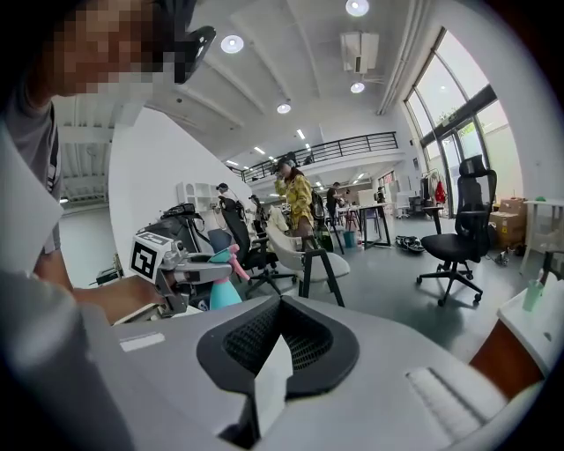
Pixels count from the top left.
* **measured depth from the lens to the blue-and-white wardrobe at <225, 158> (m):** not in the image
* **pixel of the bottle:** <224, 286>
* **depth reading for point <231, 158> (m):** 7.3
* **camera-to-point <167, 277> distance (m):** 0.2
